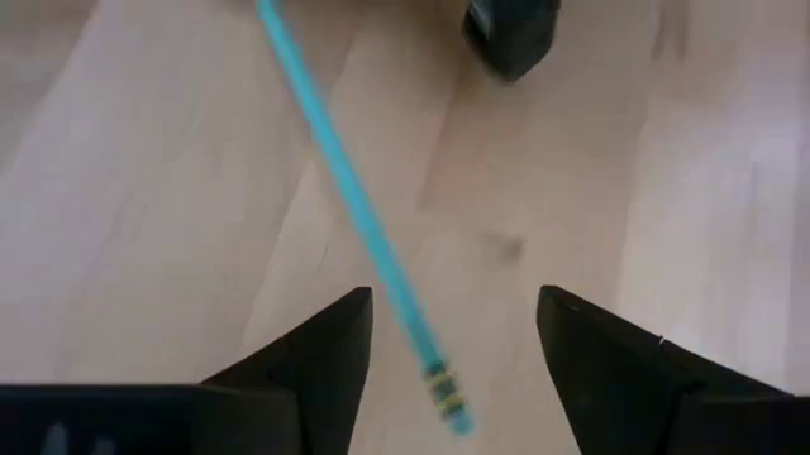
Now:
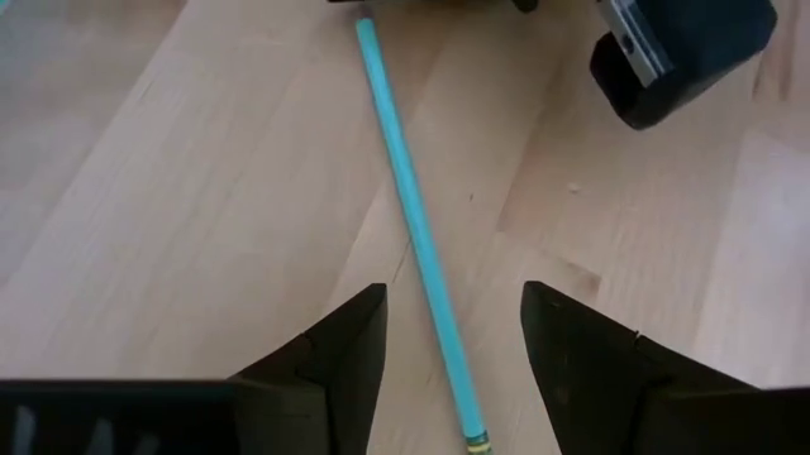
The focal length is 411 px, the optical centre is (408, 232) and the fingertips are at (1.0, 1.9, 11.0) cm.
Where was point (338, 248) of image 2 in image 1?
[263, 244]
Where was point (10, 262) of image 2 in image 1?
out of view
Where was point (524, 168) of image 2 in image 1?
[443, 143]
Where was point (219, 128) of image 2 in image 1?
[136, 132]
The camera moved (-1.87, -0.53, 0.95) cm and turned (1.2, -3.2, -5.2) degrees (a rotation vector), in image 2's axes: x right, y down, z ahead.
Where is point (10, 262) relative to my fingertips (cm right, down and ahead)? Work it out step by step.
Match in image 1: out of view, so can't triangulate
Depth by eye ≈ 12.3 cm
Right of the camera ≈ -12.1 cm
Down from the camera ≈ 0.9 cm
From the fingertips = (right, down, depth) − fingertips = (-12.1, 0.9, 12.3) − (1.0, 1.9, 11.0) = (-13.1, -1.0, 1.3) cm
Would the fingertips close on that exact spot? no
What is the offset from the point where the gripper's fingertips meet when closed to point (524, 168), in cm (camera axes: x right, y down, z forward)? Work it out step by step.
Match in image 1: (443, 143)
Lens distortion: small
Without the rotation = (443, 143) rotated by (-1.2, 3.2, 5.2) degrees = (474, 156)
Shift in x = 474 − 524 = -50 px
Pixels from centre = 474 − 408 = 66 px
Depth = (focal length × move right − pixels from centre × move ahead) ÷ shift = (411 × (-1.87) − 66 × 0.95) ÷ (-50) = (-768.57 − 62.7) ÷ (-50) = -831.27 ÷ (-50) = 16.6 cm
Right of the camera = (x − centre x) × depth ÷ focal length = (524 − 408) × 16.6 ÷ 411 = 4.7 cm
Down from the camera = (y − centre y) × depth ÷ focal length = (168 − 232) × 16.6 ÷ 411 = -2.6 cm
From the fingertips = (right, down, depth) − fingertips = (4.7, -2.6, 16.6) − (1.0, 1.9, 11.0) = (3.7, -4.5, 5.6) cm
Would the fingertips close on that exact spot? no
